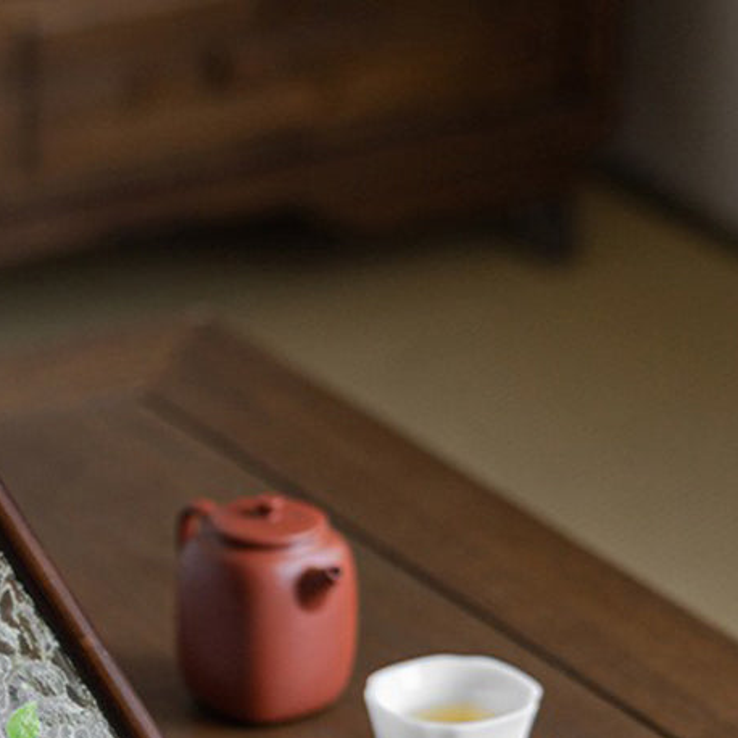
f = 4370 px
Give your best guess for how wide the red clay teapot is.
~0.08 m
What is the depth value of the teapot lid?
~1.61 m
